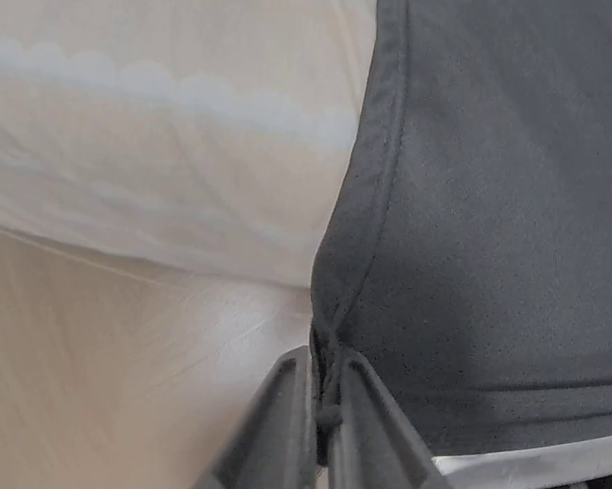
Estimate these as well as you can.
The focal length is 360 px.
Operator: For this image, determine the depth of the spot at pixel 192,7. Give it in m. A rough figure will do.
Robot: approx. 0.14 metres
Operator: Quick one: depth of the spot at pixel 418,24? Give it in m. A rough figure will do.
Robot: approx. 0.15 metres
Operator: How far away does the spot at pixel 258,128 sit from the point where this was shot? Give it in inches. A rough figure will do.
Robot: approx. 5 inches
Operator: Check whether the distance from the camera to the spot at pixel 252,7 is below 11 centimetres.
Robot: no
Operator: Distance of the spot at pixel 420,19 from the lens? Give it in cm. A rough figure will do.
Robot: approx. 15 centimetres
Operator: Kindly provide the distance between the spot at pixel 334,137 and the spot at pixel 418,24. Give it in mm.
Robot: approx. 78 millimetres
